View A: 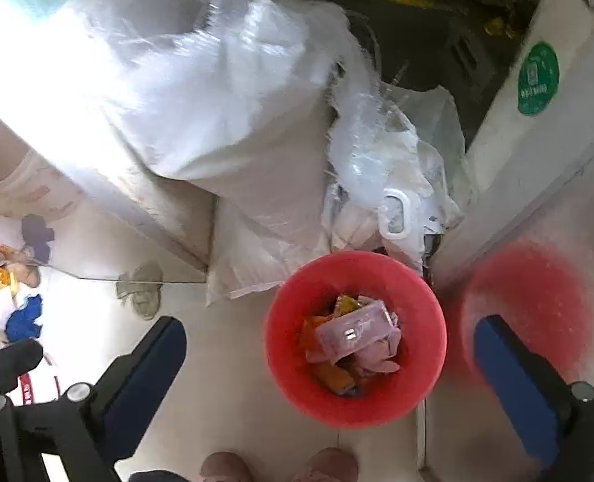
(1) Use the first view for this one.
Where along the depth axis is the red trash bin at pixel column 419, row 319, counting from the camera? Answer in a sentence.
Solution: The red trash bin at pixel column 419, row 319 is at a depth of 43.9 cm.
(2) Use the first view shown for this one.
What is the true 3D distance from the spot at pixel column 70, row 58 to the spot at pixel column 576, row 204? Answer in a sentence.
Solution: Measured point to point, the spot at pixel column 70, row 58 and the spot at pixel column 576, row 204 are 36.9 cm apart.
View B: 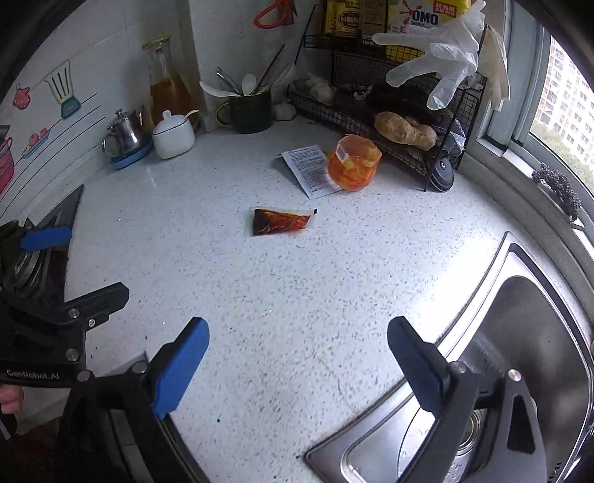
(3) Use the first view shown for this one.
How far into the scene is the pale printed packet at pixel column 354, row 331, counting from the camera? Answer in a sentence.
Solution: The distance from the camera to the pale printed packet at pixel column 354, row 331 comes out to 53.6 cm.
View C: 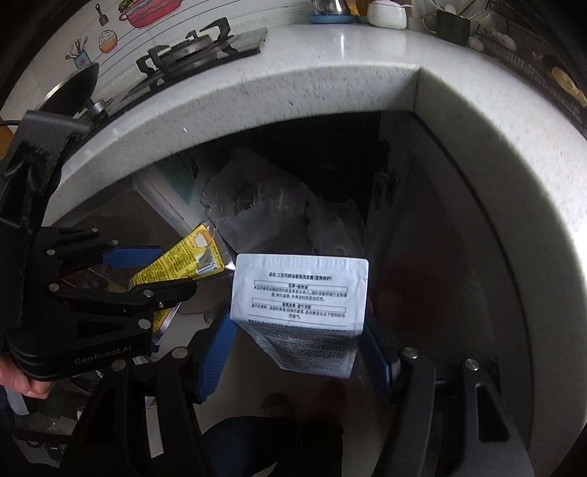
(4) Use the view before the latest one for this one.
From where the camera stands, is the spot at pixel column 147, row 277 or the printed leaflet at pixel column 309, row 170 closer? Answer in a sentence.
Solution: Between the spot at pixel column 147, row 277 and the printed leaflet at pixel column 309, row 170, the lens is nearest to the spot at pixel column 147, row 277.
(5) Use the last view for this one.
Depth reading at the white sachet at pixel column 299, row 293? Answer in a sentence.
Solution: The range from the camera to the white sachet at pixel column 299, row 293 is 9.6 cm.
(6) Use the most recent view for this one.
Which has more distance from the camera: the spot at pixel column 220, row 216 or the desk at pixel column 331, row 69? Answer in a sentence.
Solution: Of the desk at pixel column 331, row 69 and the spot at pixel column 220, row 216, the one farther from the camera is the spot at pixel column 220, row 216.
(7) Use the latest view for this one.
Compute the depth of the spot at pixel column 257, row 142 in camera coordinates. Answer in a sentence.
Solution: Relative to the camera, the spot at pixel column 257, row 142 sits at a depth of 45.3 cm.
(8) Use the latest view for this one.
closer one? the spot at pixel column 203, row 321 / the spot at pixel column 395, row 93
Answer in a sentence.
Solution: In the comparison between the spot at pixel column 203, row 321 and the spot at pixel column 395, row 93, the closer to the camera is the spot at pixel column 395, row 93.
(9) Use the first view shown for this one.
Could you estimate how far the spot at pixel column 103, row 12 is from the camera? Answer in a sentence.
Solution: The distance from the camera to the spot at pixel column 103, row 12 is 19.8 cm.
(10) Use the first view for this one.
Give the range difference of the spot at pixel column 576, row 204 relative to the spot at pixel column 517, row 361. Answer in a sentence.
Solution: The extra depth of the spot at pixel column 576, row 204 over the spot at pixel column 517, row 361 is 7.1 cm.
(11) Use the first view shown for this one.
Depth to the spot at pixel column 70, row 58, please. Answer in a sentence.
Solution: The distance between the lens and the spot at pixel column 70, row 58 is 20.3 cm.
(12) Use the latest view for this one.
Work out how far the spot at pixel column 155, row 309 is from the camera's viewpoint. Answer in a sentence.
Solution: The z-distance from the camera to the spot at pixel column 155, row 309 is 11.8 cm.
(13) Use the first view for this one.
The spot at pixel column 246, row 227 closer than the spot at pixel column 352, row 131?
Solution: No
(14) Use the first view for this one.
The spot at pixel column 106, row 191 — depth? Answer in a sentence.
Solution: The distance from the camera to the spot at pixel column 106, row 191 comes out to 29.4 cm.
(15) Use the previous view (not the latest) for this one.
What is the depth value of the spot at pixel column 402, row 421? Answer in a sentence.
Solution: The estimated depth of the spot at pixel column 402, row 421 from the camera is 13.3 cm.
